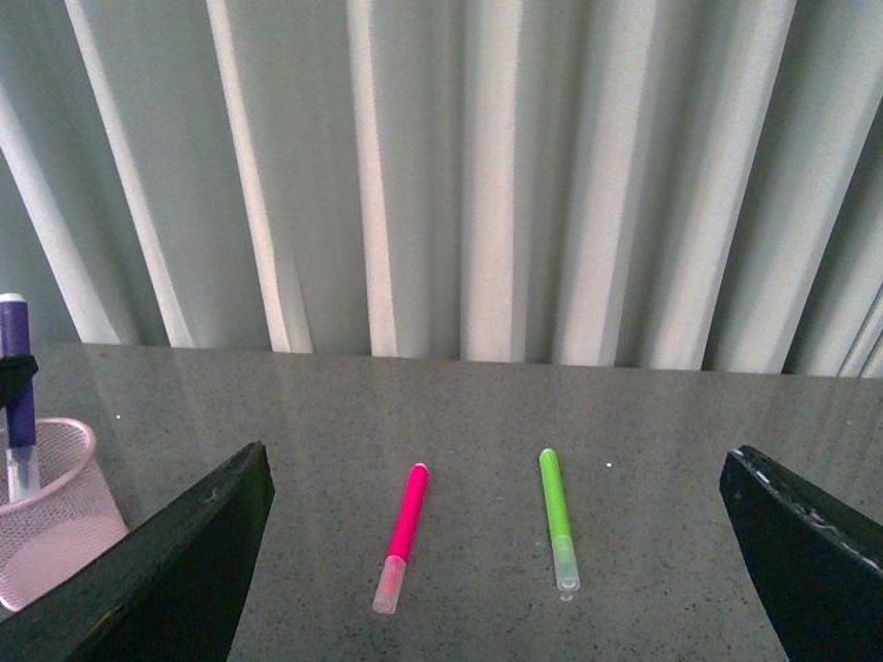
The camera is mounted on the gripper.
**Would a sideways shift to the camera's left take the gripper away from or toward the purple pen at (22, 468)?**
Toward

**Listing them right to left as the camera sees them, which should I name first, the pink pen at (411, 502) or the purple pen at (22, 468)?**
The pink pen

